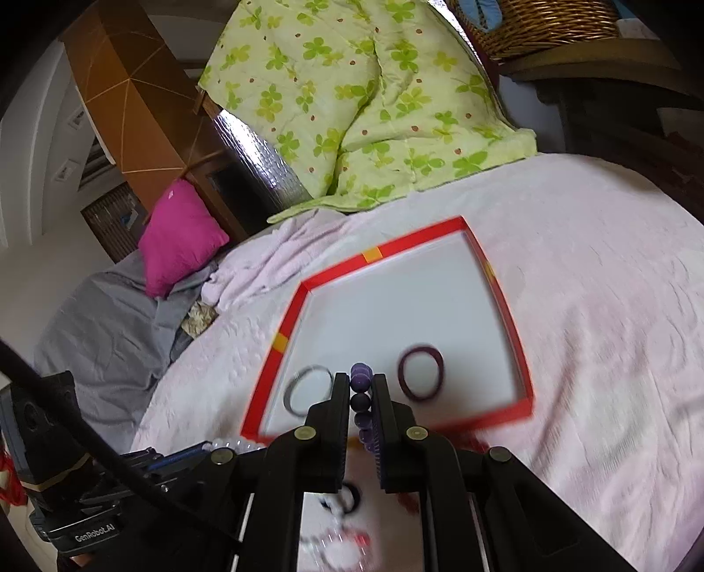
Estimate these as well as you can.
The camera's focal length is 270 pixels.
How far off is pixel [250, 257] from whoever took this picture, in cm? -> 67.0cm.
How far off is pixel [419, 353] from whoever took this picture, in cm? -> 23.5cm.
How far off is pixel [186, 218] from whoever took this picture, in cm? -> 74.6cm.
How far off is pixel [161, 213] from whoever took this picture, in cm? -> 75.1cm.
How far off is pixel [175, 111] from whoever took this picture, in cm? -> 69.6cm.
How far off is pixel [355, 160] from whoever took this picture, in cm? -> 75.6cm.
